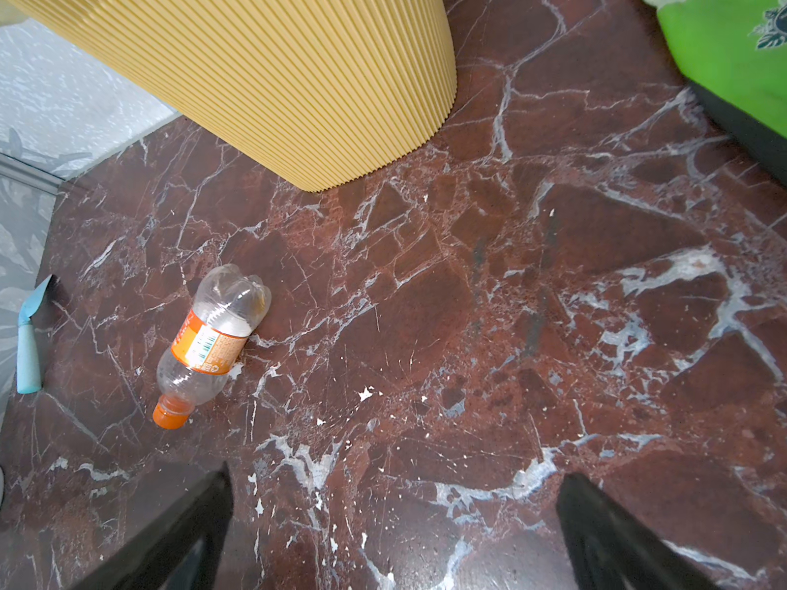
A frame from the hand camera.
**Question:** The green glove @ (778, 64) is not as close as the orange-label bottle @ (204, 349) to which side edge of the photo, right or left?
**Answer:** left

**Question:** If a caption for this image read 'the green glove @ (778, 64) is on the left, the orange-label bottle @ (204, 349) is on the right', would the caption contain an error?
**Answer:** yes

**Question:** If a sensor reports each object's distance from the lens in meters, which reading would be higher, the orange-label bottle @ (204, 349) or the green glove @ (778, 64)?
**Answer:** the orange-label bottle

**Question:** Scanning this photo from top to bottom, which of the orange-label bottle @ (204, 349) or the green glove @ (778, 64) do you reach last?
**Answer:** the orange-label bottle

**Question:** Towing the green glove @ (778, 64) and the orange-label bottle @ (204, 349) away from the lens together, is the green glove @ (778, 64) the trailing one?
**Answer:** yes

